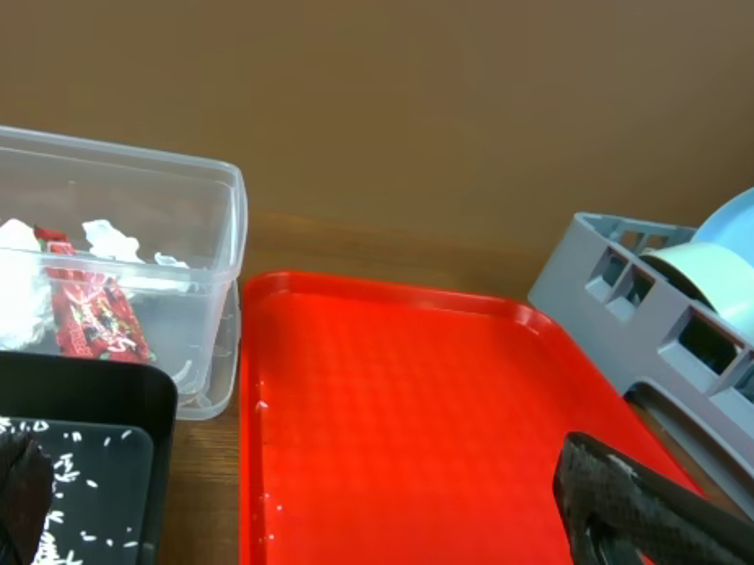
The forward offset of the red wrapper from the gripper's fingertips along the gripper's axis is 7 inches.
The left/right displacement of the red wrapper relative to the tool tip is 4 inches to the left.
